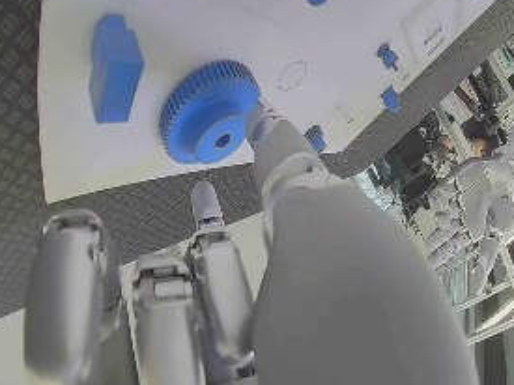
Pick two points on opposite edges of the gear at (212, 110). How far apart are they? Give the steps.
True size ~ 5.6 cm
Endpoints: (168, 155), (250, 73)
Size in pixels = sqrt((250 - 168)**2 + (155 - 73)**2) = 116 px
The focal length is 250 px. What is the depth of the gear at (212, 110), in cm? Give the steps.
Depth = focal length * true size / size in pixels = 250 * 5.6 / 116 = 12.1 cm
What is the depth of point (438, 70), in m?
0.338
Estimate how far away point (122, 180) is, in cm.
13.8
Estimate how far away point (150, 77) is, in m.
0.095
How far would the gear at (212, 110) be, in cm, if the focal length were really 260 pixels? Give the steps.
Depth = focal length * true size / size in pixels = 260 * 5.6 / 116 = 12.6 cm
